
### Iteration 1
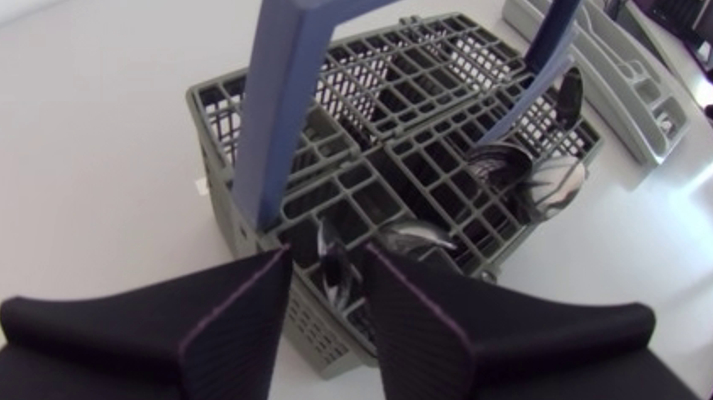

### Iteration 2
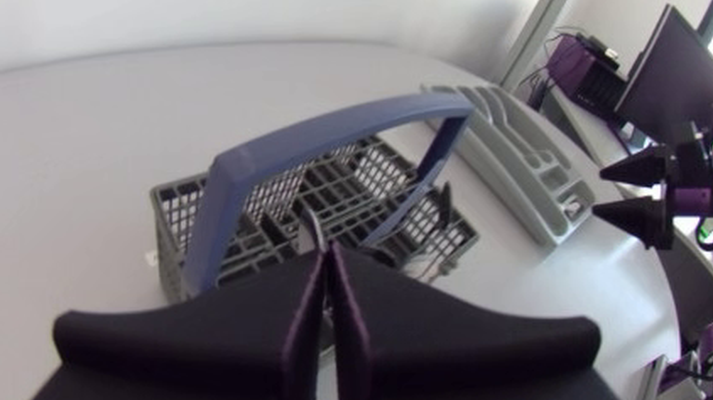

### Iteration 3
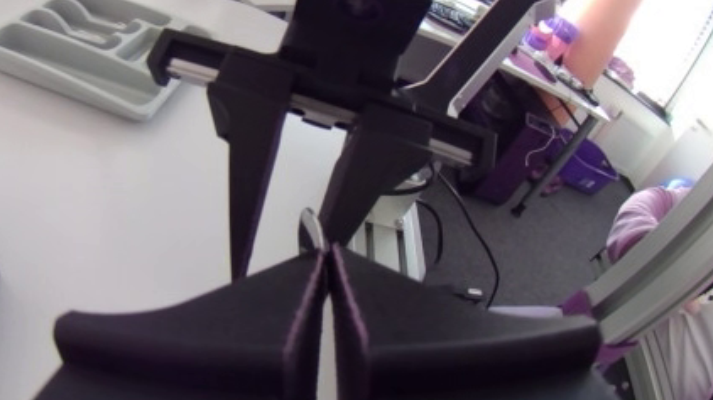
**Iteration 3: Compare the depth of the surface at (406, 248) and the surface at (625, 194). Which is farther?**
the surface at (625, 194)

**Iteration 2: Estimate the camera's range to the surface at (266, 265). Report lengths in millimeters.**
around 220 millimeters

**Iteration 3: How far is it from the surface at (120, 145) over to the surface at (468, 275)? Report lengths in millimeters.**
around 1412 millimeters

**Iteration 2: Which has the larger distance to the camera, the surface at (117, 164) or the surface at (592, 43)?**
the surface at (592, 43)

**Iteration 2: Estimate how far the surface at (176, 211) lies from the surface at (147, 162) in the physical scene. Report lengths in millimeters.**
around 203 millimeters

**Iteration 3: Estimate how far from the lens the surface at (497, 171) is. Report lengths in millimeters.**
around 1719 millimeters

